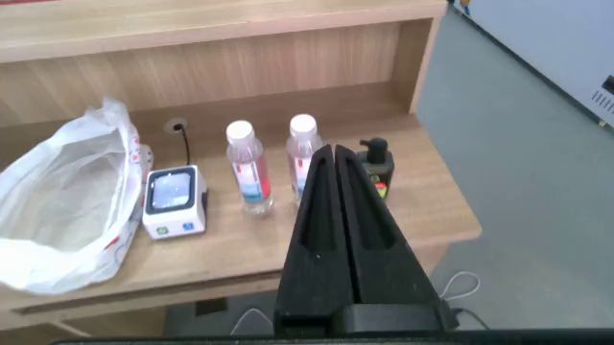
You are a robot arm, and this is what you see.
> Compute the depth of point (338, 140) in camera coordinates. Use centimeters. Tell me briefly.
Point (338, 140) sits 69.8 centimeters from the camera.
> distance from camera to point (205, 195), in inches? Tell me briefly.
The camera sees point (205, 195) at a depth of 23.1 inches.
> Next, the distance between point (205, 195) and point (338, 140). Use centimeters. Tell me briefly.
A straight line from point (205, 195) to point (338, 140) would be 30.6 centimeters long.
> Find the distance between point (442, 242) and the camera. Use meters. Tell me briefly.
The camera sees point (442, 242) at a depth of 0.553 meters.
